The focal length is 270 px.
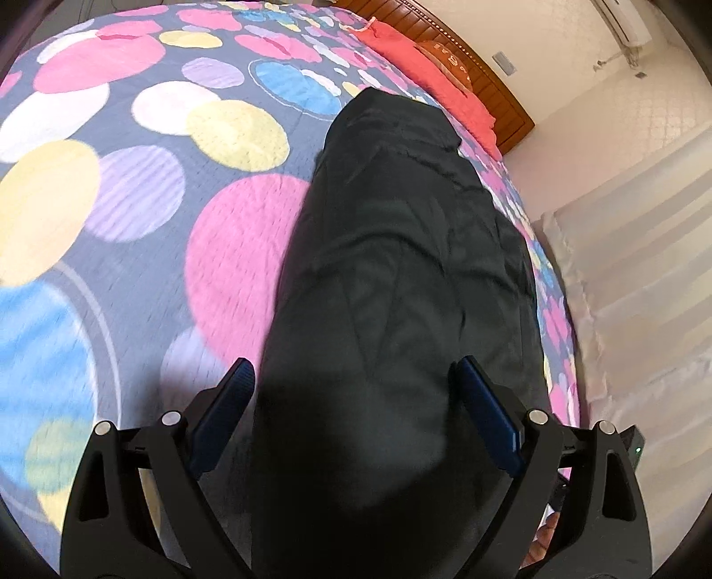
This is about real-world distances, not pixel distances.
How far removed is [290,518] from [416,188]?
0.567ft

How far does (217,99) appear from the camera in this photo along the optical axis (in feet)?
0.63

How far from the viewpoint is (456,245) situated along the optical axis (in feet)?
0.49

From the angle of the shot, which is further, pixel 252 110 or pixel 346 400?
pixel 252 110

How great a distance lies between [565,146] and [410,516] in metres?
1.73

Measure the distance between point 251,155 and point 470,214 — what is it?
0.18 meters

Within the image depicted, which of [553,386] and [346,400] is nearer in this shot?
[346,400]

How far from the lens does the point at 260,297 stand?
15.9cm

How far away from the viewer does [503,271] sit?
162mm

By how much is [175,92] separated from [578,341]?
1088 millimetres

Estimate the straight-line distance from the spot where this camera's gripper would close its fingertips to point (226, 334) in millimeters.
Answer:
72

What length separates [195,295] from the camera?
132 millimetres

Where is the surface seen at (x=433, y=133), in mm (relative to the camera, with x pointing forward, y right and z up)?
(187, 61, 123)

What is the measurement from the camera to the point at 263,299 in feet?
0.53

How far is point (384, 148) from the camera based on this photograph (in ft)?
0.54

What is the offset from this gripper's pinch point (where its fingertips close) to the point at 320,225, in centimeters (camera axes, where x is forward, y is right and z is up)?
(0.5, -1.8, 6.7)

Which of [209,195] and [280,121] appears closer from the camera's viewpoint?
[209,195]

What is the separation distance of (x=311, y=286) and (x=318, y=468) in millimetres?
74

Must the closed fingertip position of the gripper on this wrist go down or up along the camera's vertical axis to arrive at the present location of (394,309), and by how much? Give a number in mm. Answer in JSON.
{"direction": "up", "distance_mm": 26}

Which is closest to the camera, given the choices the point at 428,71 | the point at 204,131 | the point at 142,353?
the point at 142,353

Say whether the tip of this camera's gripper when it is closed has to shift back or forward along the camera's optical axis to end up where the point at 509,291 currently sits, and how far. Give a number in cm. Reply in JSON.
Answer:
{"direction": "forward", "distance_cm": 3.2}

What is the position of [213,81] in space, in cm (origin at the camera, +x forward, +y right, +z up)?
(19.6, -15.0, 21.7)

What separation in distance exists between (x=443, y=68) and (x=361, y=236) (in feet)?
4.46

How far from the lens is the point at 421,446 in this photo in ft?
0.28

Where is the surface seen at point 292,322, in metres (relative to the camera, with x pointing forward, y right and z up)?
(0.113, -0.027, -0.014)

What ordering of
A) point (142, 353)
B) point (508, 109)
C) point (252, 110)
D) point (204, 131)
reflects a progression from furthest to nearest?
1. point (508, 109)
2. point (252, 110)
3. point (204, 131)
4. point (142, 353)

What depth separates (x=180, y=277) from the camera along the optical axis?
129mm
